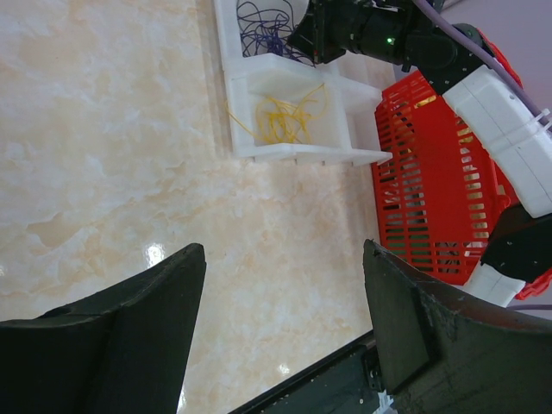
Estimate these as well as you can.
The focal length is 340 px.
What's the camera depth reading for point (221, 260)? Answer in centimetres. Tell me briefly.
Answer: Depth: 43.4 centimetres.
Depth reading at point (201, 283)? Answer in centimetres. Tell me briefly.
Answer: 14.4 centimetres, roughly.
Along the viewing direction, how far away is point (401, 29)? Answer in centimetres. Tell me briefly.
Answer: It's roughly 38.4 centimetres from the lens.
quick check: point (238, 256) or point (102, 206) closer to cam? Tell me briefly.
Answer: Point (102, 206) is the nearer one.
